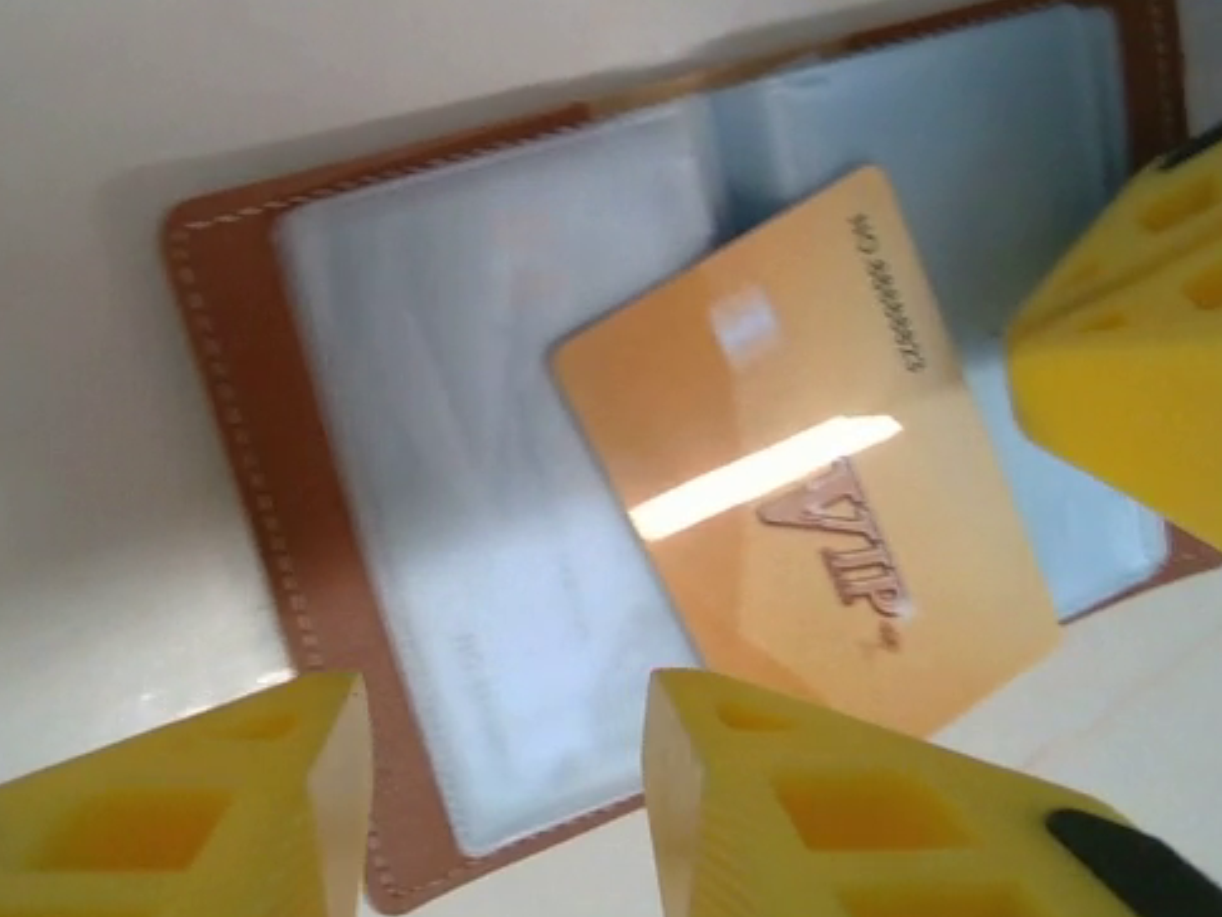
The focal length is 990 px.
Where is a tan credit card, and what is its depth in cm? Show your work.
Position in the image: (777, 411)
Edges: (659, 568), (975, 411)
Size in pixels = √((975 - 659)² + (568 - 411)²) = 353 px
Physical size ≈ 5.3 cm
Distance from the camera = focal length × physical size / size in pixels = 990 × 5.3 / 353 = 14.9 cm
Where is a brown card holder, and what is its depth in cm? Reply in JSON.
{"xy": [228, 280], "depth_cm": 12.8}
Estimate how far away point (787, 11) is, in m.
0.145
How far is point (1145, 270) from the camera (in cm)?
12.5
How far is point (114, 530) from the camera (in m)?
0.129
